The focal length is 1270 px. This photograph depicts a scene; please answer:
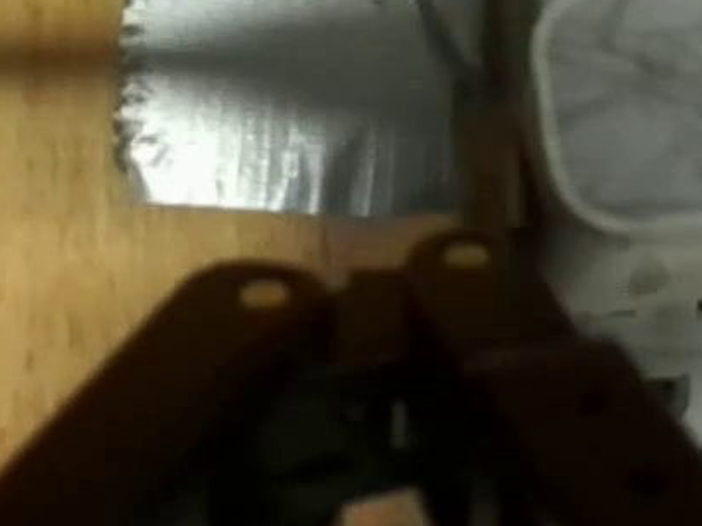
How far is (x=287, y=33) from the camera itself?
0.209 meters

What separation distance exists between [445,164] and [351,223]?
1.9cm

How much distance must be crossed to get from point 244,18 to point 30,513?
12.9 cm

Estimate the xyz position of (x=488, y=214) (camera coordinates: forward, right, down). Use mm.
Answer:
(136, 15, -5)

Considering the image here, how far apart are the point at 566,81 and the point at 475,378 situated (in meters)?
0.045

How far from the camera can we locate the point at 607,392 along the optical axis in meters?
0.095

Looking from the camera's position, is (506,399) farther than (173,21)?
No

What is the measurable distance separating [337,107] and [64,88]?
4.4cm

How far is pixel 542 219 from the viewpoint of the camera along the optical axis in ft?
0.457

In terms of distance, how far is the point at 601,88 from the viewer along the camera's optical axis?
0.432 ft

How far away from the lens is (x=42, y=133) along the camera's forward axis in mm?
212

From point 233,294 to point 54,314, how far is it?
0.105 metres

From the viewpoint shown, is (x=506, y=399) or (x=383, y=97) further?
(x=383, y=97)

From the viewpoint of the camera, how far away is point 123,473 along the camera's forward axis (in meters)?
0.096

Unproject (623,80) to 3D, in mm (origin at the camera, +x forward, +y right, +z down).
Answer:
(132, 29, -19)

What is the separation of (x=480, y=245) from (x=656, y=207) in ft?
0.064

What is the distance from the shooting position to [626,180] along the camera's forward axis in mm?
130

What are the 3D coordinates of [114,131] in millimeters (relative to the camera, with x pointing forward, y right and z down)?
(211, -38, -22)

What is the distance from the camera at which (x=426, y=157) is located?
210 millimetres

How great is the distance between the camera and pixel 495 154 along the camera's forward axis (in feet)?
0.483
